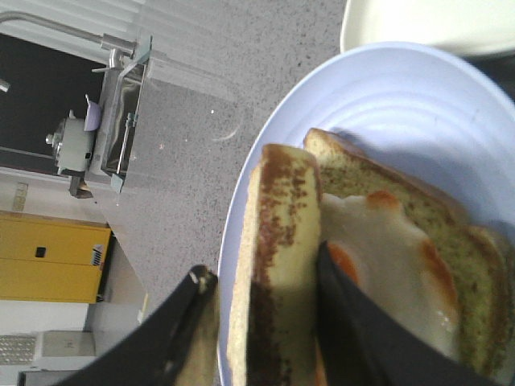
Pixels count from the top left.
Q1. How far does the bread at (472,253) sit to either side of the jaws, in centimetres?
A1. right by 7cm

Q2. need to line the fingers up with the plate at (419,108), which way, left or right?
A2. right

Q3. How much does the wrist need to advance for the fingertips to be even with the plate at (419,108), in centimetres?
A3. 8cm

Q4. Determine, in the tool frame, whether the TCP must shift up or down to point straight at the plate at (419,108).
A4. up

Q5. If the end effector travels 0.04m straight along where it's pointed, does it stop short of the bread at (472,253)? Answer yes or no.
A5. no

